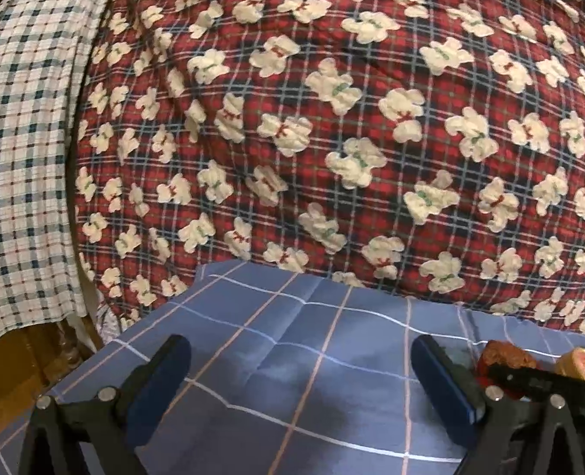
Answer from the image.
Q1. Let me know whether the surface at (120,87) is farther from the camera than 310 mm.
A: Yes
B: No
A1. A

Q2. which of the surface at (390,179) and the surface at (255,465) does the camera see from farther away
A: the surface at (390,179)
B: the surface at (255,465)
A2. A

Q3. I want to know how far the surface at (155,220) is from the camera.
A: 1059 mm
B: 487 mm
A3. B

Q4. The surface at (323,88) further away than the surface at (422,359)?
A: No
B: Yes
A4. B

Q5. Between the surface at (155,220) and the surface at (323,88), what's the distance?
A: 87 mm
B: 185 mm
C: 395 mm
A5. C

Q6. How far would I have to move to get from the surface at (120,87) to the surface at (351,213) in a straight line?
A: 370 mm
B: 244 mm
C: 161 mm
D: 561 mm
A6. D

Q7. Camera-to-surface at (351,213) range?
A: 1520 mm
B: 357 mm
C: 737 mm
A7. B

